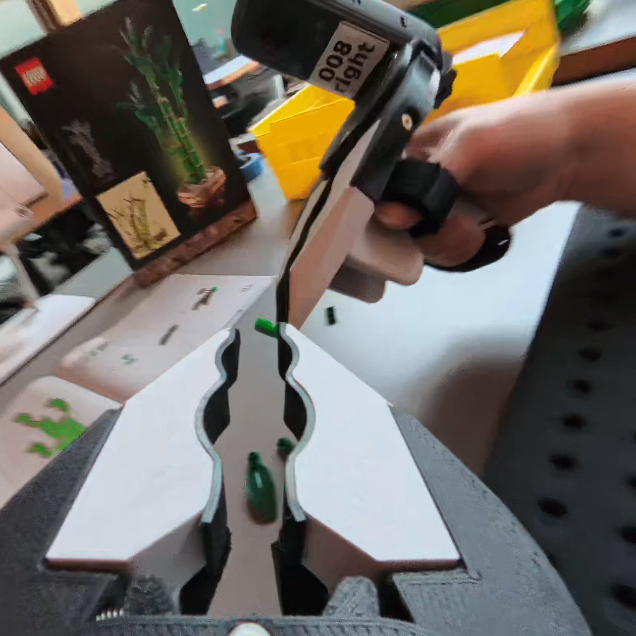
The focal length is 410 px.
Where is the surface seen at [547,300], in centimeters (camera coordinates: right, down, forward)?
(13.0, -0.7, 26.1)

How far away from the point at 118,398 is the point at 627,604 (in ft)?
1.107

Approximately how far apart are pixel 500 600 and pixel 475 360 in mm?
213

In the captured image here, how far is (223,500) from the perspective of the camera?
74mm

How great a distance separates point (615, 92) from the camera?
235 millimetres

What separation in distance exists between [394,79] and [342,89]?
0.197ft

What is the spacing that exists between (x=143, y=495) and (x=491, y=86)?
453 millimetres

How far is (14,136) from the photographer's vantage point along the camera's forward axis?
0.462 metres

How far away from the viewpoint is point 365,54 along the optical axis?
0.797 ft

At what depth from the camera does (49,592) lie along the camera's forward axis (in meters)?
0.050

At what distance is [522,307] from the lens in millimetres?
287

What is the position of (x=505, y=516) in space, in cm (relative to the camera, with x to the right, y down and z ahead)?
(3.2, 3.5, 7.2)

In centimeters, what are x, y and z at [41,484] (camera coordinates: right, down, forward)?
(-5.2, 3.1, 6.6)

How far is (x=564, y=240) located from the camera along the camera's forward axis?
1.092ft

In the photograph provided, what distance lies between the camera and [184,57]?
47.7 centimetres

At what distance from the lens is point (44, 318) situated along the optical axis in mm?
534
